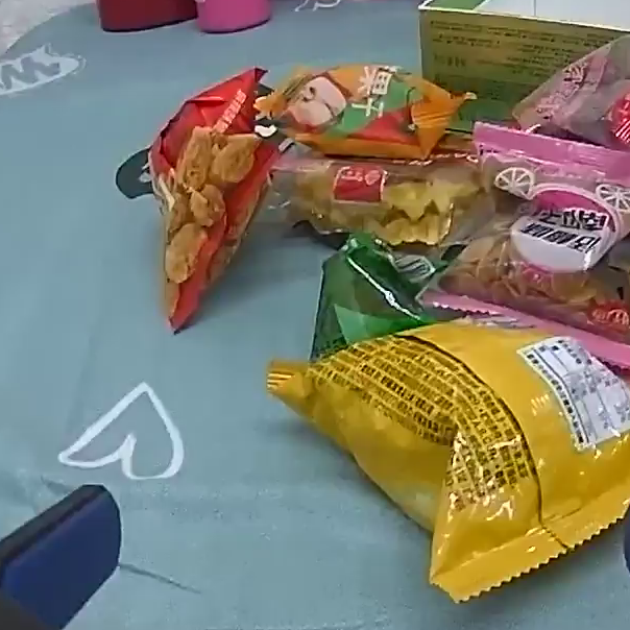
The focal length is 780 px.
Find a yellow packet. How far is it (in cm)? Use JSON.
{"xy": [501, 438], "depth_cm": 17.6}
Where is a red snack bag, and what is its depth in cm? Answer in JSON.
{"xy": [211, 155], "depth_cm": 27.6}
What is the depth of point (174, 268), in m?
0.291
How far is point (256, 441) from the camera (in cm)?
24.6
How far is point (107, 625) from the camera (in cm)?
19.2
